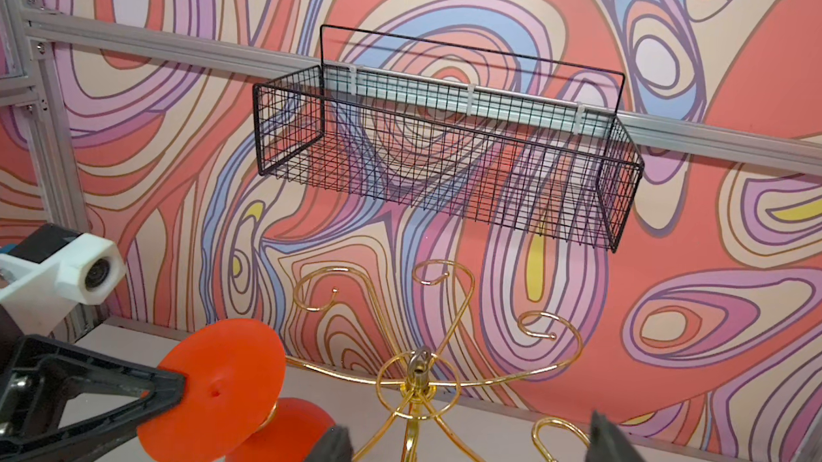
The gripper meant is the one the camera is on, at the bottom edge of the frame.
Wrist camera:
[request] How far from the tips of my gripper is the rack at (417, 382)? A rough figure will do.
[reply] 22 centimeters away.
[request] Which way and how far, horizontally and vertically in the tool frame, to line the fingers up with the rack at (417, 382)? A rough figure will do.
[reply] Move 4 centimeters to the left and 15 centimeters down.
